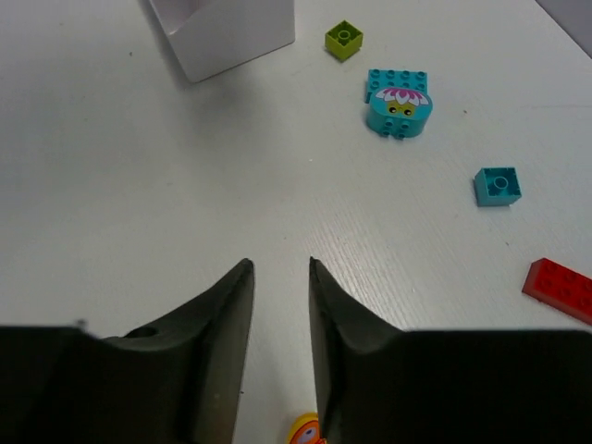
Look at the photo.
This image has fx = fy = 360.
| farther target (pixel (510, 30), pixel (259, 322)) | pixel (510, 30) |
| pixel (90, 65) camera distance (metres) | 0.45 |
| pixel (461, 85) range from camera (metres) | 0.41 |
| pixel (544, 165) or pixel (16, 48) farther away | pixel (16, 48) |
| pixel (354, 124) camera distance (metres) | 0.40 |
